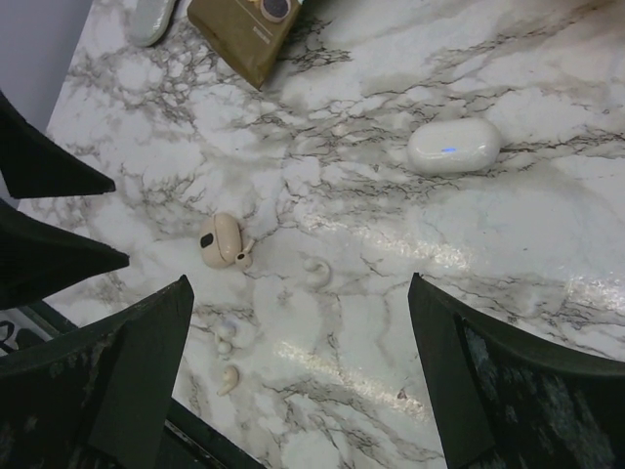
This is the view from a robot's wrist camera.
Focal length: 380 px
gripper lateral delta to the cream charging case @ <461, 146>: right 0.11 m
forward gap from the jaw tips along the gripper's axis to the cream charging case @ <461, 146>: 0.15 m
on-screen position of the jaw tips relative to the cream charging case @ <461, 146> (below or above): below
